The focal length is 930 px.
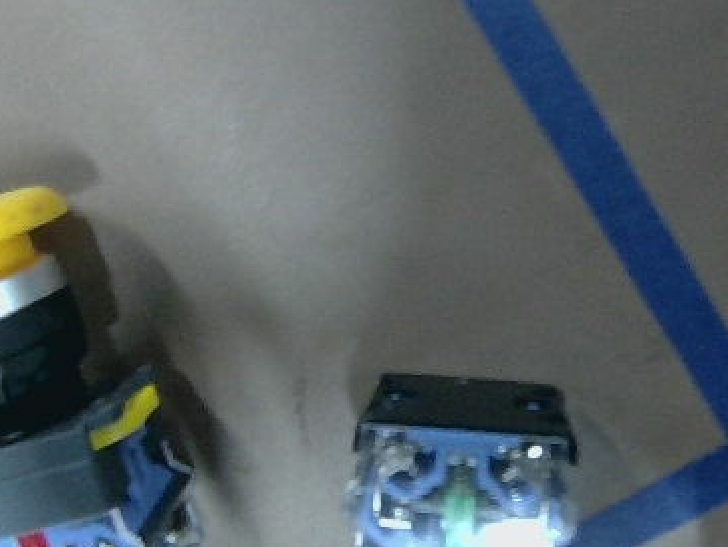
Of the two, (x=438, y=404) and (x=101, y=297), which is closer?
(x=438, y=404)

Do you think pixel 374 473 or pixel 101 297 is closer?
pixel 374 473

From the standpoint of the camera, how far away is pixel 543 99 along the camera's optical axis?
162 mm

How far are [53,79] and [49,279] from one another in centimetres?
3.7

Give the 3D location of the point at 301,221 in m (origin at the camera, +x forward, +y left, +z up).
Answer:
(0.172, 0.011, 0.010)

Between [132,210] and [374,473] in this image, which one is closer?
[374,473]

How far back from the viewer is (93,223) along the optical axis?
0.581 feet

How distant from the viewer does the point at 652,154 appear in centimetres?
16.2

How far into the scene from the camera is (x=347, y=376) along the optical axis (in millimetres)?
177

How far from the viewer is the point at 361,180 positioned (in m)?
0.169

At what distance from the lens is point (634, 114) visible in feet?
0.527

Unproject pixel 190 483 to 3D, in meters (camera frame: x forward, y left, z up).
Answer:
(0.183, 0.034, -0.041)

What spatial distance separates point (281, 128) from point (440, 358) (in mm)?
51

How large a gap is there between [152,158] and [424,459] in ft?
0.242

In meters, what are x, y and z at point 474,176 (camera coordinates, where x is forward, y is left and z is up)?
(0.166, -0.020, 0.017)

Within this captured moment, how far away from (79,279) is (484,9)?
91mm

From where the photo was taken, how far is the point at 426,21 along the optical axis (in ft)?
0.530

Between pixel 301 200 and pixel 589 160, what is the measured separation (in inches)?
2.06

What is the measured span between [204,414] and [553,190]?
7.9 centimetres

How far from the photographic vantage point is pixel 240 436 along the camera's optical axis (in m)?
0.182

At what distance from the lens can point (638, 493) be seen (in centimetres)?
17.5
